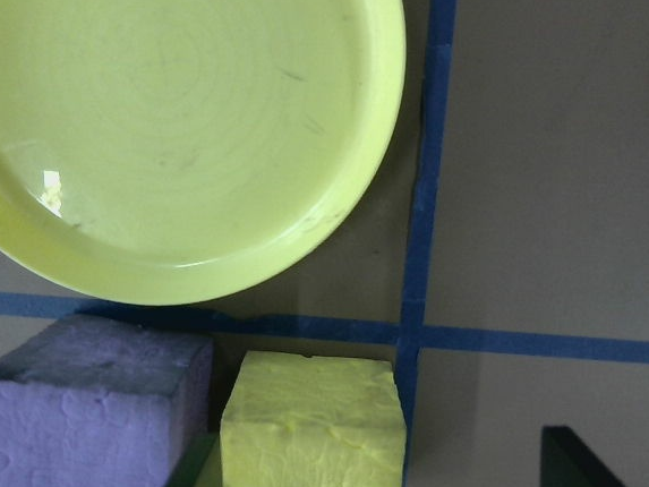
Find the depth of the yellow block seen at (314, 439).
a. 4 cm b. 8 cm c. 17 cm d. 2 cm
c.
Find the depth of the purple block seen at (85, 428).
a. 17 cm b. 36 cm
a.
Find the depth of the spot at pixel (369, 316).
a. 22 cm b. 47 cm
a.
